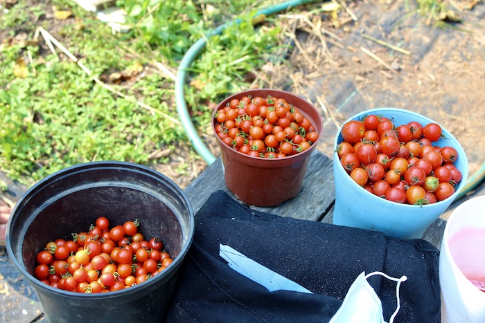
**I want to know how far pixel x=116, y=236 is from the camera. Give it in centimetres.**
97.2 cm

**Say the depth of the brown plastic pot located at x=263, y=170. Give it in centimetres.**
96.8 cm

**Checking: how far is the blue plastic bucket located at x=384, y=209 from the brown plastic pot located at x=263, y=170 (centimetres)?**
18.3 cm

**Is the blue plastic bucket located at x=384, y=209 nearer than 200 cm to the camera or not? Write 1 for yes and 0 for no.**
1

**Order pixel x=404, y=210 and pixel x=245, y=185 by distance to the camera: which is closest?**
Pixel x=404, y=210

